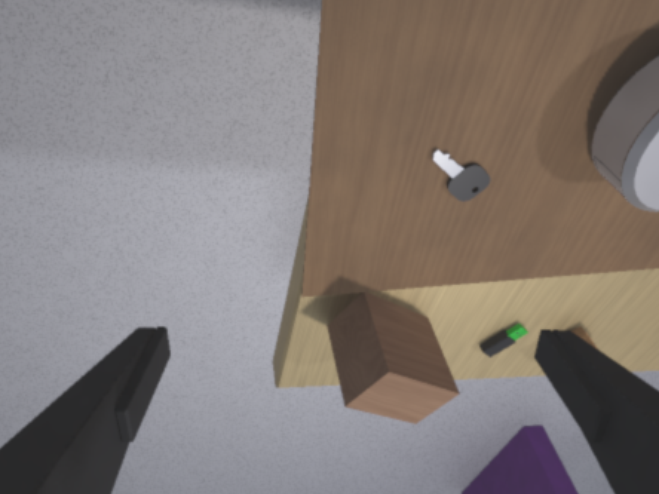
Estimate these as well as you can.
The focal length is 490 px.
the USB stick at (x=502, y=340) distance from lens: 37.9 cm.
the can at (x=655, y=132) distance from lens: 22.5 cm.
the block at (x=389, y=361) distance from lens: 28.4 cm.
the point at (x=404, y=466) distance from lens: 218.4 cm.
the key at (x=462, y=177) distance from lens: 26.4 cm.
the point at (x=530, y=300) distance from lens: 36.2 cm.
